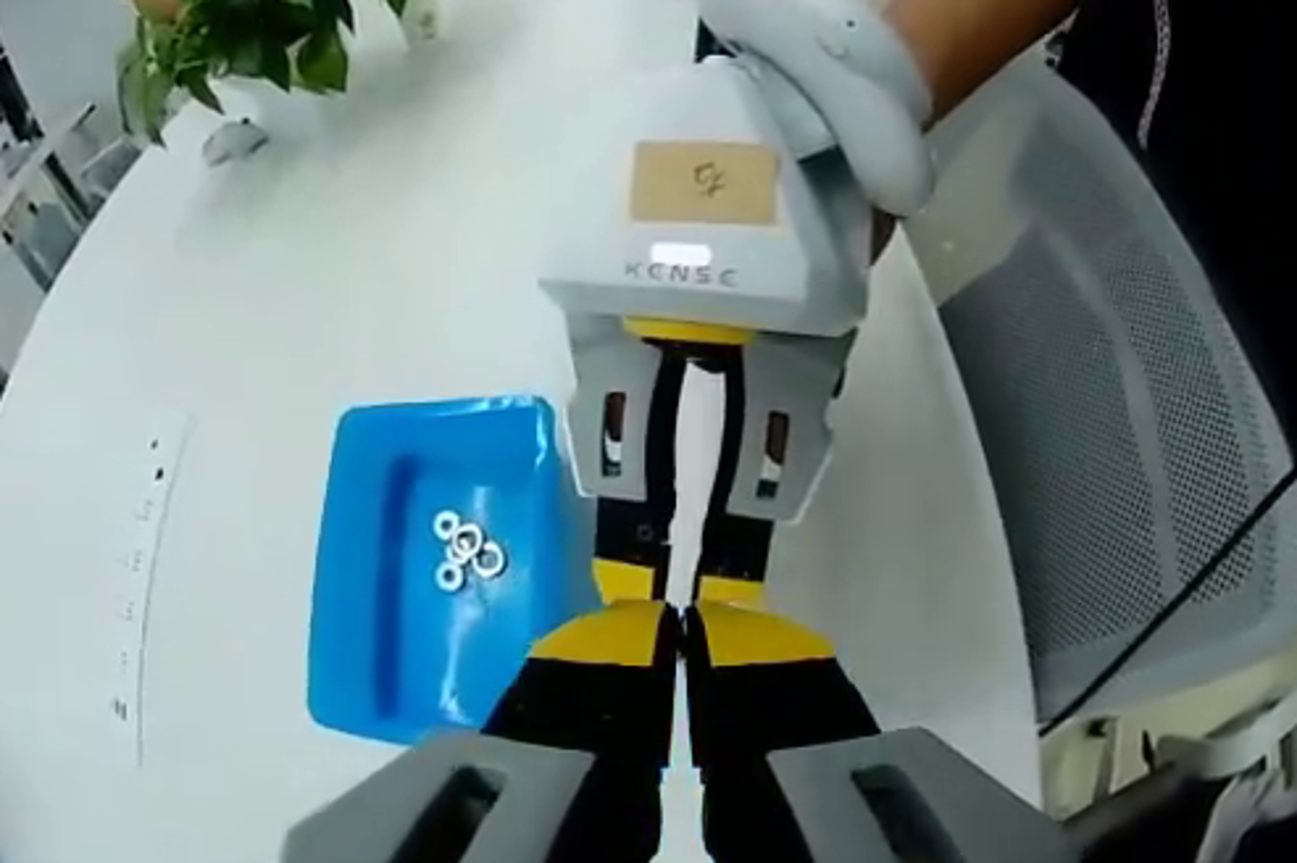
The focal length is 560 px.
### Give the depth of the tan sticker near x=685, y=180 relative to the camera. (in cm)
9.3 centimeters

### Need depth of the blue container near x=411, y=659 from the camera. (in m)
0.233 meters

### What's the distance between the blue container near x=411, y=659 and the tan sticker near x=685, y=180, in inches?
10.8 inches

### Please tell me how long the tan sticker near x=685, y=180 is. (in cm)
2.5 centimeters

